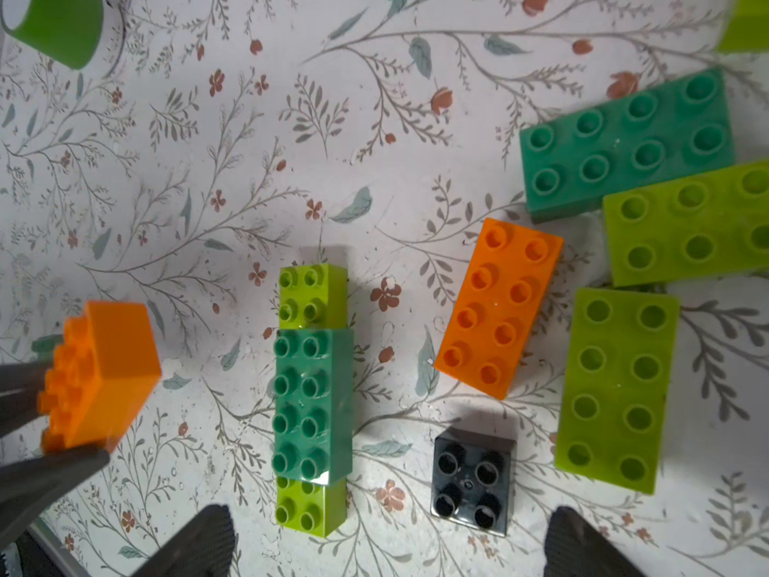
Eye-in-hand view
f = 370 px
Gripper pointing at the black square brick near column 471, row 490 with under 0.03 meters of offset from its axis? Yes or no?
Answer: no
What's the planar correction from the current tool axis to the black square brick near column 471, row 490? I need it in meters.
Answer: 0.033 meters right / 0.038 meters down
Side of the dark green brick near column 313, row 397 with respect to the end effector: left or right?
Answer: left
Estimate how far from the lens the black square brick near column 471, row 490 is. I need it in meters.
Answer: ~0.151 meters
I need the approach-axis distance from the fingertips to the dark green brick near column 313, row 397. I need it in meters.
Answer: ~0.065 meters
